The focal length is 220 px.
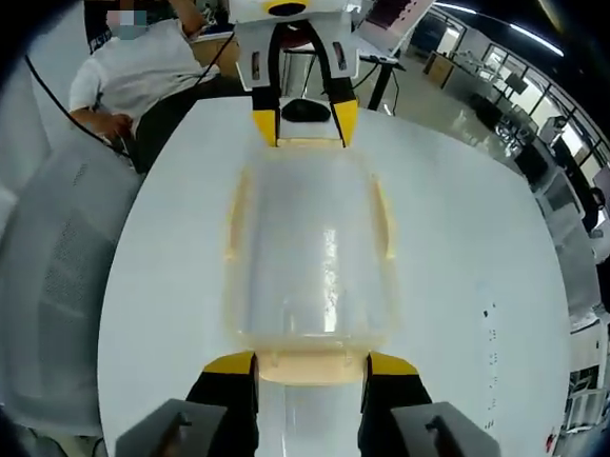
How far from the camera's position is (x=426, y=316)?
0.819ft

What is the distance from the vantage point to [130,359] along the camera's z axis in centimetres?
17.2

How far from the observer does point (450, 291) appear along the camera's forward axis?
272 millimetres

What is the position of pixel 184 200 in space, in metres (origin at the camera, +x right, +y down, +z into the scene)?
(-0.177, -0.044, 0.294)

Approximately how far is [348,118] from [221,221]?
8.00 inches

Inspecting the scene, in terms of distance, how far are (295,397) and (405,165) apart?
16.58 inches

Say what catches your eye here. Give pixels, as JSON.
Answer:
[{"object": "seated person", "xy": [142, 67]}]

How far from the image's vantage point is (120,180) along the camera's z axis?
13.48 inches

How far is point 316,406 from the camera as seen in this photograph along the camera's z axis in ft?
0.601

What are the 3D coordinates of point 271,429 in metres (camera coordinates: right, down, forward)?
(-0.037, 0.214, 0.164)

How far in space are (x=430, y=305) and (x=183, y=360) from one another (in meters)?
0.320

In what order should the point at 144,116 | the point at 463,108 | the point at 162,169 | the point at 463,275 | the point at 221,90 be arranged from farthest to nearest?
the point at 463,108 → the point at 221,90 → the point at 144,116 → the point at 162,169 → the point at 463,275

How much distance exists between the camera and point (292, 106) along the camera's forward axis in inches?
15.87

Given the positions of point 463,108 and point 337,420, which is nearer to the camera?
point 337,420

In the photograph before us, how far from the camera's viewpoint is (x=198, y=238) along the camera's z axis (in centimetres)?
26.7

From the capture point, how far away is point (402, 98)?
2.293 meters

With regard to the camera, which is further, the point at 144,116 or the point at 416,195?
the point at 144,116

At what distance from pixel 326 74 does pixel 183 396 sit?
34.9 centimetres
